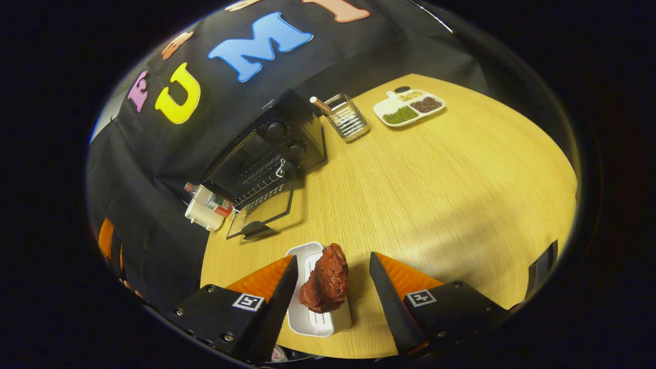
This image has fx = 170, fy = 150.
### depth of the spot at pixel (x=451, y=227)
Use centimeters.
14.5 centimeters

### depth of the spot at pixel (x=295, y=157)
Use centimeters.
34.1 centimeters

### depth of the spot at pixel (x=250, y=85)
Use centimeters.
47.4 centimeters

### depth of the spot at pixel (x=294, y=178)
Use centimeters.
35.5 centimeters

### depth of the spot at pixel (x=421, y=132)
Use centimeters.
25.9 centimeters

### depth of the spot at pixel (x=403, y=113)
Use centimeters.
29.8 centimeters

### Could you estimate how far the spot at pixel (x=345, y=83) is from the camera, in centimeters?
49.7 centimeters

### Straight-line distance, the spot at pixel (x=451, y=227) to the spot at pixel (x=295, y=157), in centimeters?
31.1 centimeters

